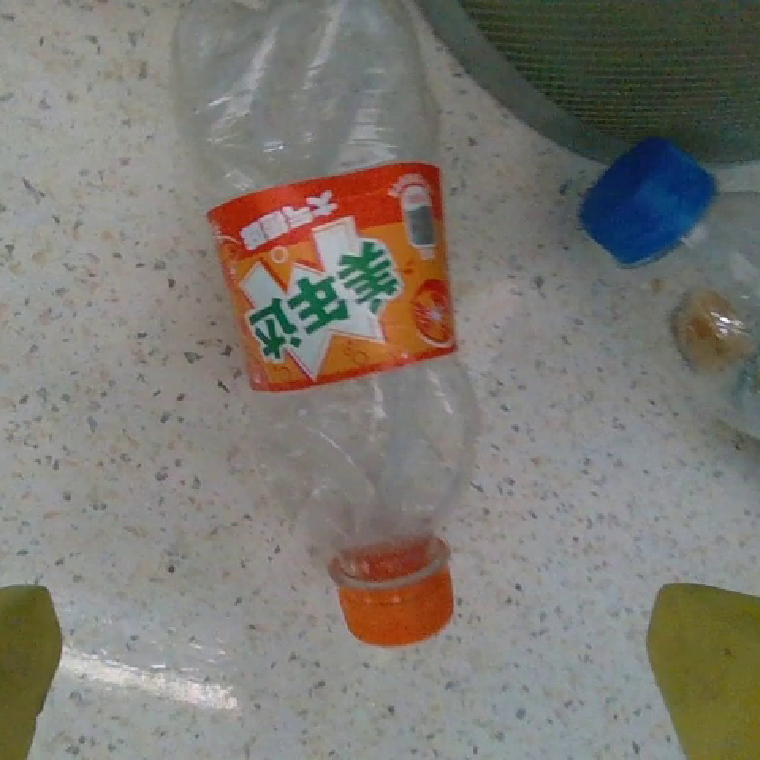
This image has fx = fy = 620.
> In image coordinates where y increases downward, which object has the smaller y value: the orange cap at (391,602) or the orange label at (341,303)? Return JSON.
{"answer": "the orange label"}
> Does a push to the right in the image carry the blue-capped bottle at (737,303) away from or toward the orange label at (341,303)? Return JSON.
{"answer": "away from"}
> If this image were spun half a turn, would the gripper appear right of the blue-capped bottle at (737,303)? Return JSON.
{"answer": "yes"}
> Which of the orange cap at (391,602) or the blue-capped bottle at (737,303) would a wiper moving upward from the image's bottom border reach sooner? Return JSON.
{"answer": "the orange cap"}
